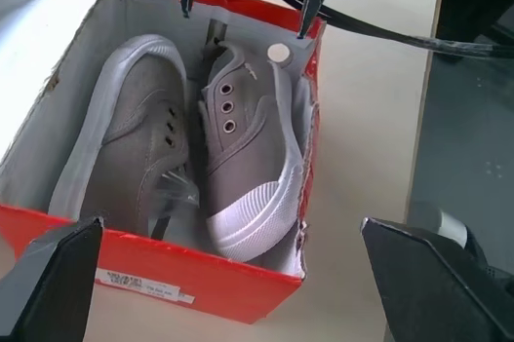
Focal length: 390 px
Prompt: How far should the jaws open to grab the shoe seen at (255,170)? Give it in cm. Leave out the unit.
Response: 4.9

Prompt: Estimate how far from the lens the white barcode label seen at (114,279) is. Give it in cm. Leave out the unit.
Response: 19.8

